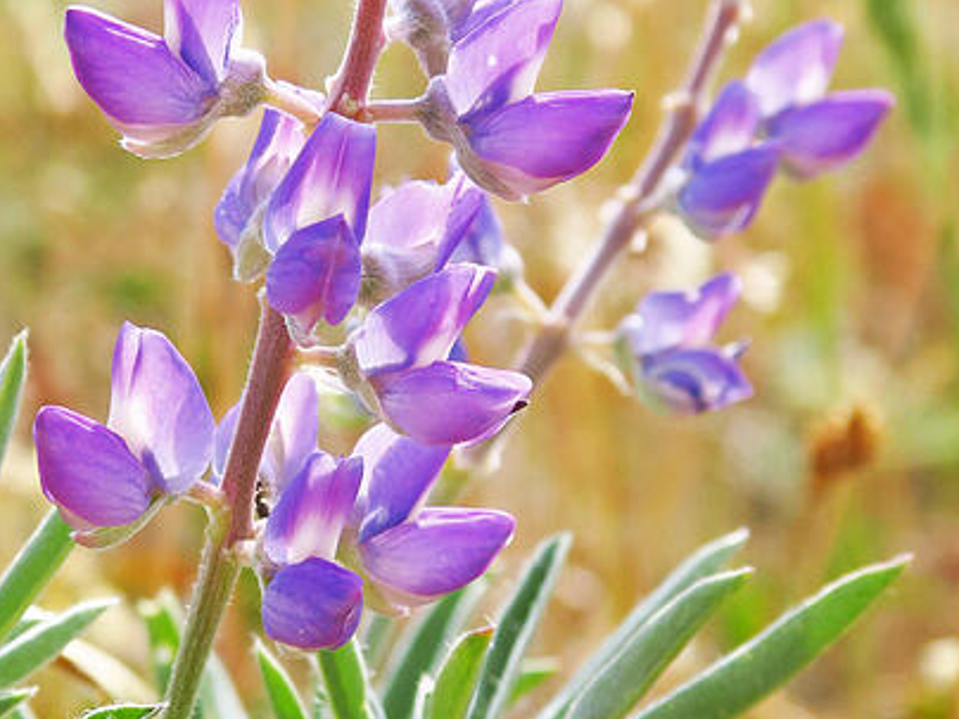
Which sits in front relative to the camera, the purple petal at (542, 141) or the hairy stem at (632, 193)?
the purple petal

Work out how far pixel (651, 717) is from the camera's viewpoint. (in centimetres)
21.9 cm

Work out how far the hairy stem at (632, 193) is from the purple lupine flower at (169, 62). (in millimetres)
69 mm

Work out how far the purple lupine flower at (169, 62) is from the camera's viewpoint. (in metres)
0.197 m

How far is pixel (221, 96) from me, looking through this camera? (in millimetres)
199 mm

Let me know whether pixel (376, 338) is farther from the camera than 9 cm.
yes

